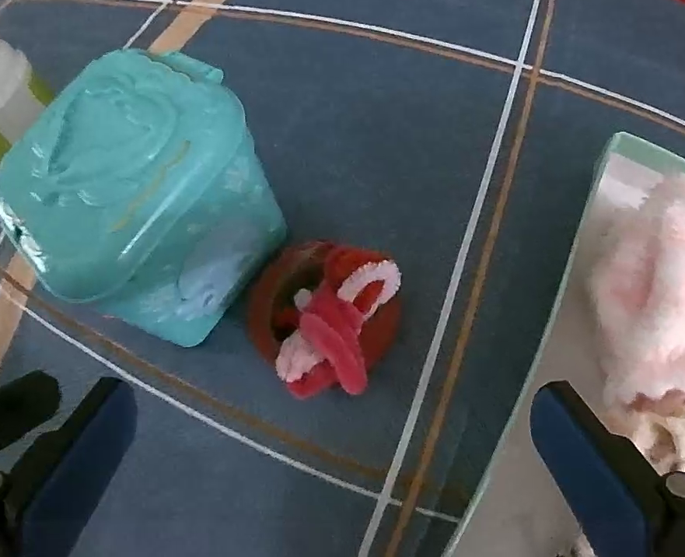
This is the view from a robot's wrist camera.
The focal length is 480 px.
Q: Camera-to-spot at (x=123, y=176) range, in centimeters? Reply in plain English.
A: It's roughly 12.2 cm from the lens.
Q: How distant is the spot at (x=246, y=479) from the spot at (x=50, y=408), in centimeters? Reply in plain English.
A: Close to 7.8 cm.
Q: Can you tell how far the spot at (x=246, y=479) is from the camera, in centimeters? Reply in plain English.
A: I'd estimate 17.0 cm.
Q: From where this photo was taken, how far away is the spot at (x=131, y=118), in centimeters? Reply in plain English.
A: 12.8 cm or so.
Q: Is the spot at (x=340, y=352) out past 7 cm from the camera? (Y/N)
A: Y.
Q: Could you check if the spot at (x=50, y=408) is closer to the camera than 9.8 cm? (Y/N)
A: N.
Q: What's the range from the camera to the spot at (x=365, y=224), in centimeters? Reply in plain English.
A: It's 20.3 cm away.
Q: Distance of the spot at (x=126, y=362) from the lens, in centimeters? Reply in plain English.
A: It's about 19.1 cm away.
